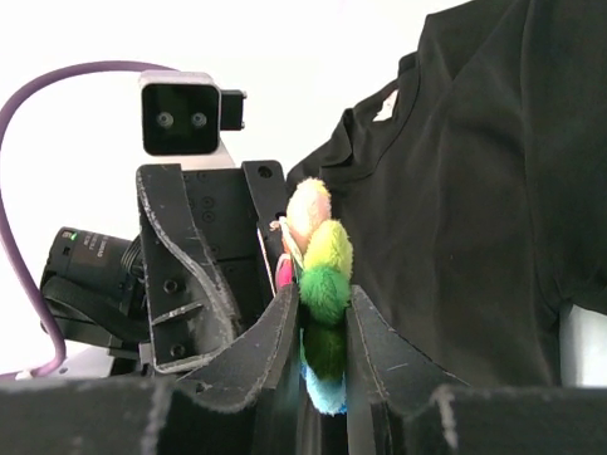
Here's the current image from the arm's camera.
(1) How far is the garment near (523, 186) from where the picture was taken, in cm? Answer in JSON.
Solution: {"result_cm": 23.3}
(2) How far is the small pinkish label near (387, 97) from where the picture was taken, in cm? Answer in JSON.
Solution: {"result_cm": 43.8}
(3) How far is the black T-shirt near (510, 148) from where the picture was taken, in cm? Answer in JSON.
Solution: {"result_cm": 25.0}
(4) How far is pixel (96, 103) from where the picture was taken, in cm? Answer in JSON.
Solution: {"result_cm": 66.2}
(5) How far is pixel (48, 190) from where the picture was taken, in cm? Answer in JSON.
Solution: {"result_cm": 67.6}
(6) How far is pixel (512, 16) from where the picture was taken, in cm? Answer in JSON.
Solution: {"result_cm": 26.1}
